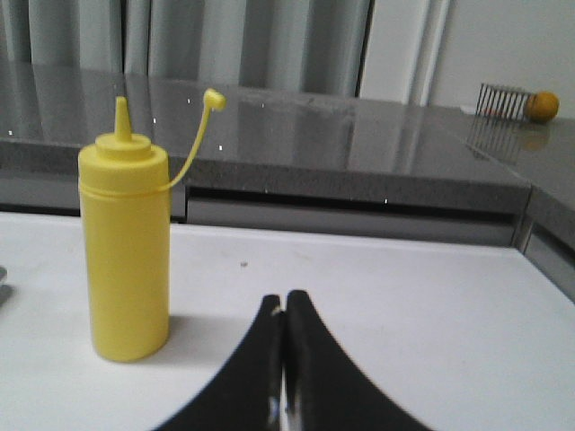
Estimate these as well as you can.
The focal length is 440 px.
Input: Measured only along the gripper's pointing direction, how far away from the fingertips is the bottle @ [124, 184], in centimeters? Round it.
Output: 19 cm.
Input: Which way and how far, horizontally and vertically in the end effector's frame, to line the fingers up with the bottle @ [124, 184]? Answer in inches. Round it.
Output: Left: 4 in, down: 1 in.
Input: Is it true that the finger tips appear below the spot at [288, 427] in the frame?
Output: No.
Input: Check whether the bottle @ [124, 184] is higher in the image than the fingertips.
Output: Yes.
